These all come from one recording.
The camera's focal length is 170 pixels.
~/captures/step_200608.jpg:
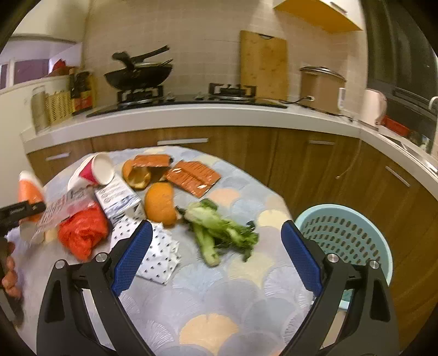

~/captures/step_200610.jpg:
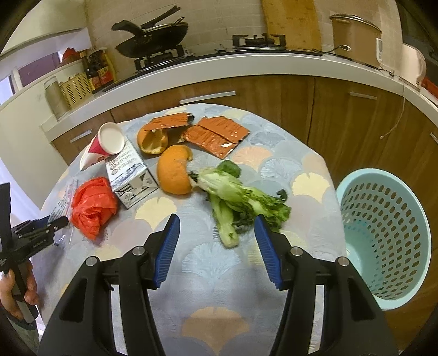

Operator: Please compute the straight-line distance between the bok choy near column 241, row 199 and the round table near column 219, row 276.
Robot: 7.4 centimetres or so.
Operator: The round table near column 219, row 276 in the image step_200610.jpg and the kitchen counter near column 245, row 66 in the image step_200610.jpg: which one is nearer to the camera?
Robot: The round table, I think.
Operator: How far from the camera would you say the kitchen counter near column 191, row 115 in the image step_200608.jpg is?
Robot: It's about 42.5 centimetres away.
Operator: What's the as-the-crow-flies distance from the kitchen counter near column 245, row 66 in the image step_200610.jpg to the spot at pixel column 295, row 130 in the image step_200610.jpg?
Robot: roughly 25.2 centimetres
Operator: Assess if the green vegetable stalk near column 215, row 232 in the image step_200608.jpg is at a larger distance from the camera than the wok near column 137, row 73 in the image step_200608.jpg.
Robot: No
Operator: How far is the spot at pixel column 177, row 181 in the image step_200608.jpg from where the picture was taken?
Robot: Looks like 29.7 centimetres.
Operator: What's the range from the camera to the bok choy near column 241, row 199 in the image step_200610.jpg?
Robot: Close to 14.7 centimetres.
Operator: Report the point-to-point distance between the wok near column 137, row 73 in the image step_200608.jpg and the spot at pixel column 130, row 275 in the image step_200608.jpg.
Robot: approx 64.1 centimetres
